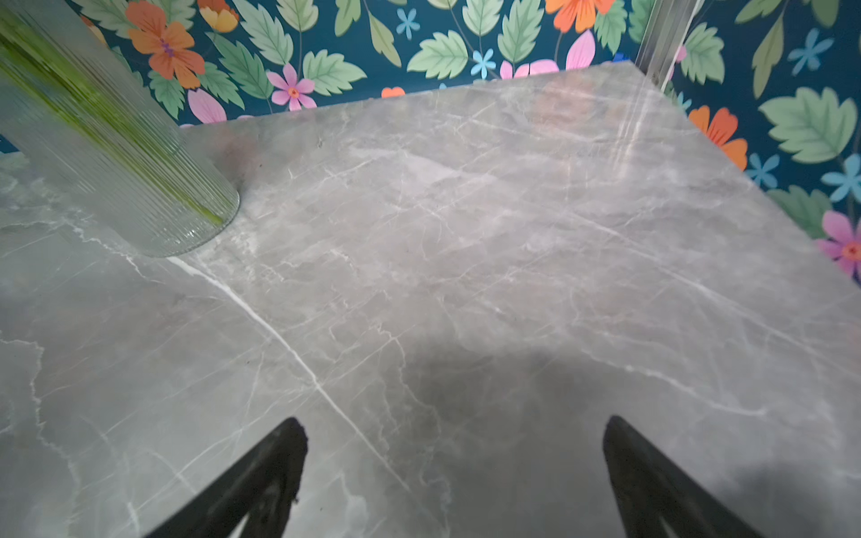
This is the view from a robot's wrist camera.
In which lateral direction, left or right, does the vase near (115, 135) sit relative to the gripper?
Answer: Going by the photo, left.
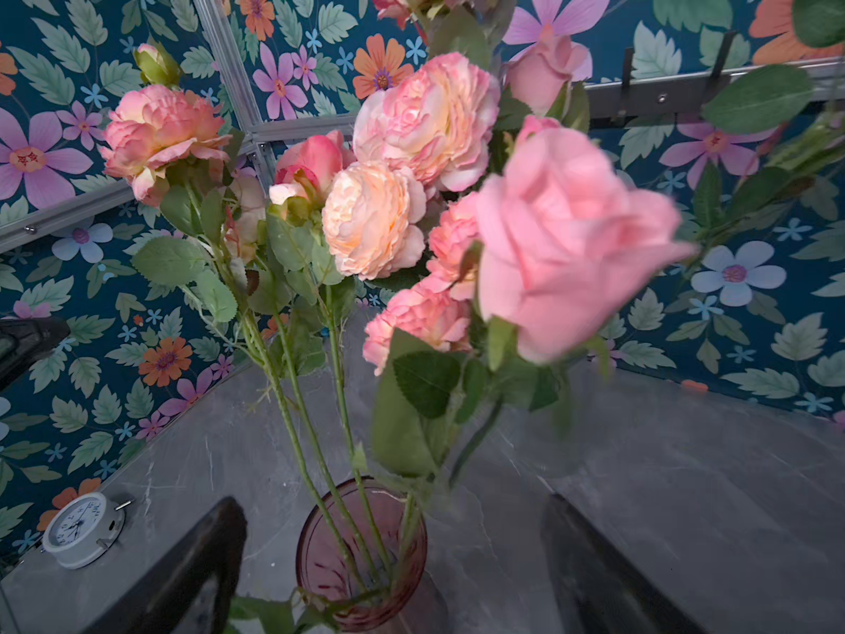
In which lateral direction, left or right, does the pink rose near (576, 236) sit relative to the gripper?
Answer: Going by the photo, right.
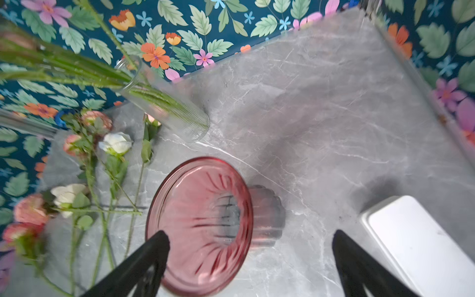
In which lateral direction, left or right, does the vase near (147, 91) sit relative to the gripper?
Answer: Going by the photo, left.
